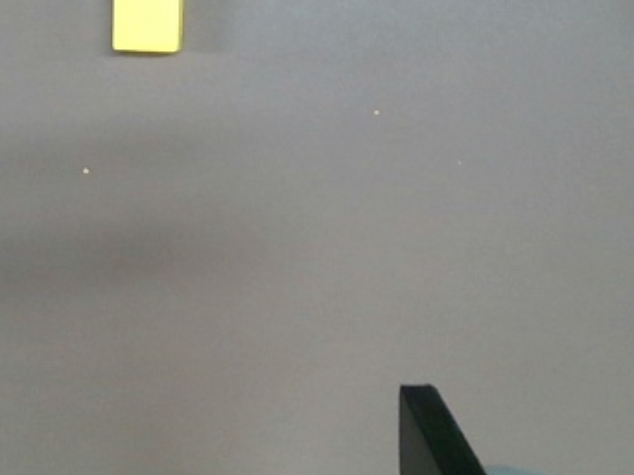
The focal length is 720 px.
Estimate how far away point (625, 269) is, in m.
0.608
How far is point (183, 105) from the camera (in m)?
0.592
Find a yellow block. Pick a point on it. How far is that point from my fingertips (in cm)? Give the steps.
Where the fingertips would meet: at (189, 400), depth ~ 16.4 cm
Yellow block: at (146, 19), depth ~ 52.7 cm
Forward = object depth - fingertip depth = 52.7 - 16.4 = 36.3 cm
Right of the fingertips ~ -5.6 cm
Down from the fingertips ~ -15.0 cm
Distance = sqrt(forward**2 + right**2 + down**2) = sqrt(36.3**2 + (-5.6)**2 + (-15.0)**2) = 39.7 cm
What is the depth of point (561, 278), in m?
0.609
